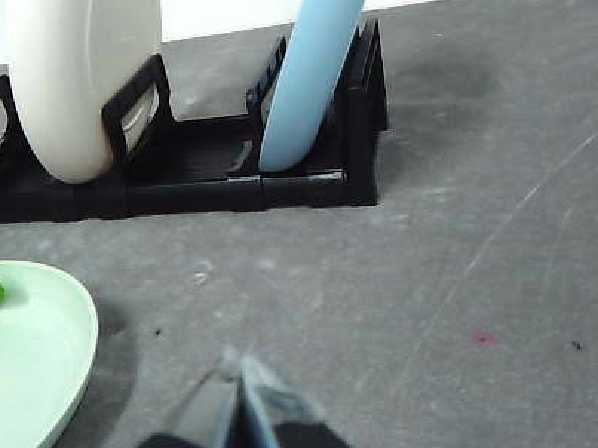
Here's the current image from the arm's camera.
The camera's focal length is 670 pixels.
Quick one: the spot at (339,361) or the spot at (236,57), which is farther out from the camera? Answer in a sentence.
In this photo, of the spot at (236,57) and the spot at (339,361), the more distant one is the spot at (236,57).
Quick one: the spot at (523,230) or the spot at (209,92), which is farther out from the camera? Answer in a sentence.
In this photo, of the spot at (209,92) and the spot at (523,230), the more distant one is the spot at (209,92).
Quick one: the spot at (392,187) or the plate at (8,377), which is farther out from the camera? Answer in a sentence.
In this photo, of the plate at (8,377) and the spot at (392,187), the more distant one is the spot at (392,187).
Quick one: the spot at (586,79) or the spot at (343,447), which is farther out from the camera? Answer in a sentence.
In this photo, of the spot at (343,447) and the spot at (586,79), the more distant one is the spot at (586,79).
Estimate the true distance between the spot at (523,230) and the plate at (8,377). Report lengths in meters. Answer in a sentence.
The distance from the spot at (523,230) to the plate at (8,377) is 0.275 m.
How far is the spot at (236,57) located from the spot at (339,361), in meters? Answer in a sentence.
Going straight from the spot at (236,57) to the spot at (339,361) covers 0.460 m.
